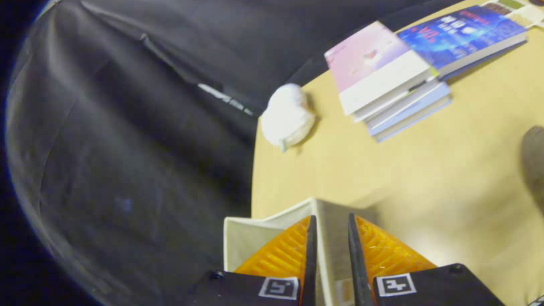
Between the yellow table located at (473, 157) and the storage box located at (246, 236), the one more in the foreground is the yellow table.
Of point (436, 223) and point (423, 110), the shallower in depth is point (436, 223).
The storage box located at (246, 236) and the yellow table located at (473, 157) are 38.6 centimetres apart.
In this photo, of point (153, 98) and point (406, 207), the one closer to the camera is point (406, 207).
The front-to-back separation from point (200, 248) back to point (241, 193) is 17.8 centimetres.
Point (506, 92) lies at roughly 19.0 centimetres from the camera.
